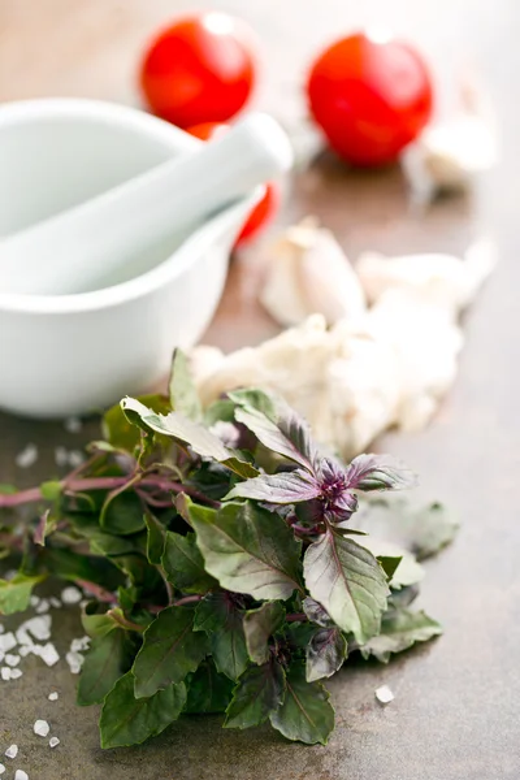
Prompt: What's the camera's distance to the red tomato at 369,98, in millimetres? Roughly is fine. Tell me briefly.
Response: 514 mm or so.

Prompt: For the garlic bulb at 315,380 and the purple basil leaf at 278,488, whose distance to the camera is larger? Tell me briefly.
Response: The garlic bulb is further away.

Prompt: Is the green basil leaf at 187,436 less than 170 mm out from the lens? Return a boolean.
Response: false

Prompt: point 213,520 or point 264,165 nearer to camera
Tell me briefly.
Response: Point 213,520, I think.

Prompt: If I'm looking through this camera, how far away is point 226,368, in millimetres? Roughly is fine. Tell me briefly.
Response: I'd say 436 mm.

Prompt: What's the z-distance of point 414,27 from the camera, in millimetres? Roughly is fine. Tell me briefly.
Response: That's 584 mm.

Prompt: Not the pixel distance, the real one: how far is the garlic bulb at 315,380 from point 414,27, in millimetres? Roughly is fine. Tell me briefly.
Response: They're about 196 mm apart.

